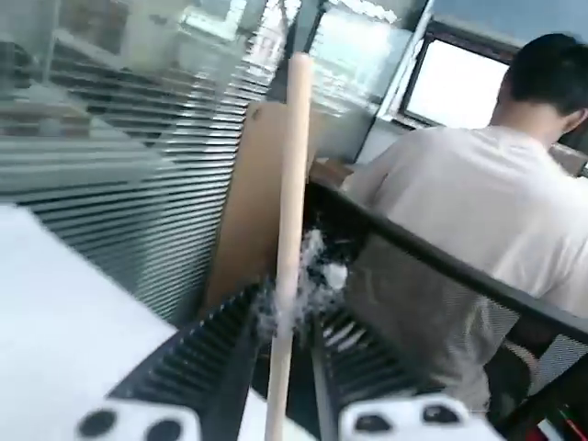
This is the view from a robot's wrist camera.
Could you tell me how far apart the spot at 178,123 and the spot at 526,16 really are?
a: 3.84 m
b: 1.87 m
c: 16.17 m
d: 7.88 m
b
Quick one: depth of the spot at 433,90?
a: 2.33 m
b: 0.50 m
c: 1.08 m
a
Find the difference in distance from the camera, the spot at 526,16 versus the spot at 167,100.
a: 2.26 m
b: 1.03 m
b
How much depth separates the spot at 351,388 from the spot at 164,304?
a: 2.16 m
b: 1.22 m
b
